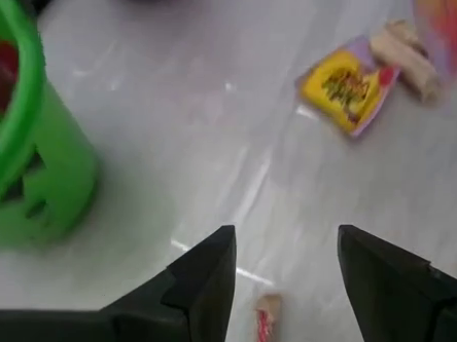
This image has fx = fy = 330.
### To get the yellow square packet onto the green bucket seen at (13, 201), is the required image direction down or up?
Down.

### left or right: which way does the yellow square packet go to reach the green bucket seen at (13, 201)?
Left.

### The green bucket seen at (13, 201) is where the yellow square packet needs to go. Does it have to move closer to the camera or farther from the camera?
Closer.

